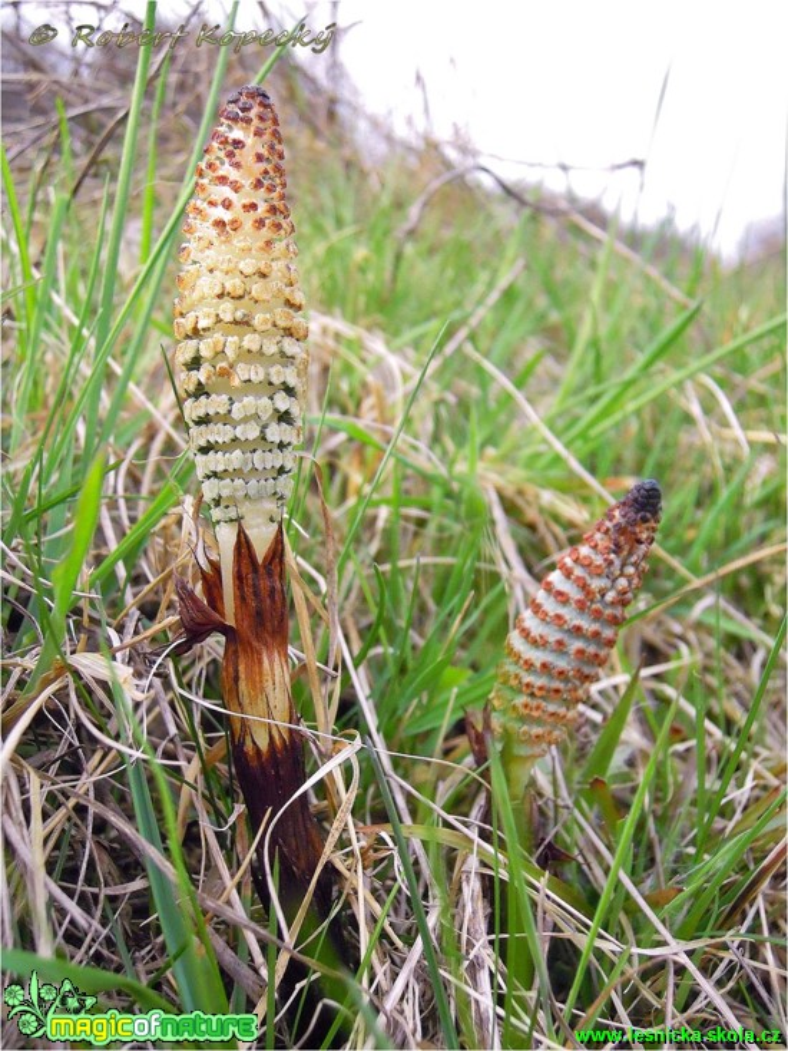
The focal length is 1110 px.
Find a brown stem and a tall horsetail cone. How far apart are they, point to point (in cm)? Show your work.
Brown stem: at (264, 709), depth ~ 14.4 cm
Tall horsetail cone: at (250, 459), depth ~ 13.6 cm
Offset in the image plane ~ 3.2 cm
Depth offset = 14.4 - 13.6 = 0.8 cm
Total distance = sqrt(offset in the image plane**2 + depth offset**2) = sqrt(3.2**2 + 0.8**2) = 3.3 cm
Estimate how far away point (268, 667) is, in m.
0.143
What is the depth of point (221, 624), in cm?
14.1
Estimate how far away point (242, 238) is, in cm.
13.0
